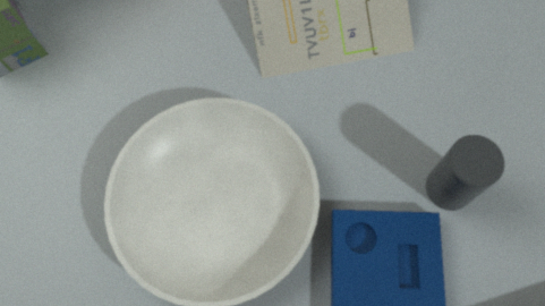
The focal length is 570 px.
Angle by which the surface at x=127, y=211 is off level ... 42°
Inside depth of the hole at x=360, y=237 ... 0.6 centimeters
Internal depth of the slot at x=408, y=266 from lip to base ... 0.4 centimeters
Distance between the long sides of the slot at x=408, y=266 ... 1.1 centimeters
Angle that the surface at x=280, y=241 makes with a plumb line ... 54°
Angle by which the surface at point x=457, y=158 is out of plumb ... 89°
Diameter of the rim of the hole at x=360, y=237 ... 1.7 centimeters
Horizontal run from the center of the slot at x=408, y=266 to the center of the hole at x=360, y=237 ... 2.9 centimeters
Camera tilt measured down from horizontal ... 71°
